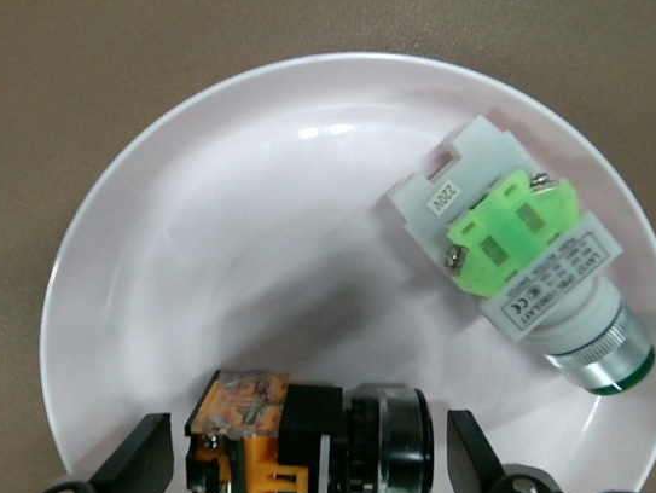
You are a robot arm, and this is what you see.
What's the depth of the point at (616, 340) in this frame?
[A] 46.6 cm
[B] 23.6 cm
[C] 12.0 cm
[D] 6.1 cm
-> C
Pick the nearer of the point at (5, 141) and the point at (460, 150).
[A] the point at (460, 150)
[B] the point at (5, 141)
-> A
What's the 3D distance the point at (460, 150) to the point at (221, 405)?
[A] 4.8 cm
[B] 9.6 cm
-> B
